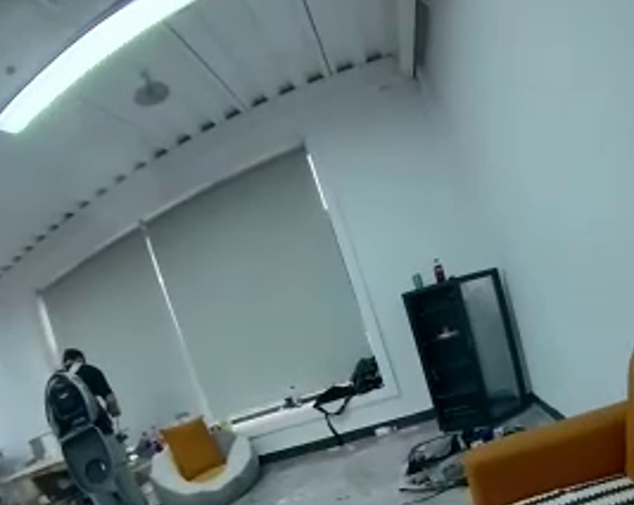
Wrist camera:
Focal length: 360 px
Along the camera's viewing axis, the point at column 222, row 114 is 3.1 m out.
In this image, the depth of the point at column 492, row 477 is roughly 0.7 m.
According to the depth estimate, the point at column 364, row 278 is 2.8 m from the camera.
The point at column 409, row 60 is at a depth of 2.6 m.
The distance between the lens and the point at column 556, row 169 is 1.2 m.
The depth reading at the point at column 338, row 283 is 3.0 m.
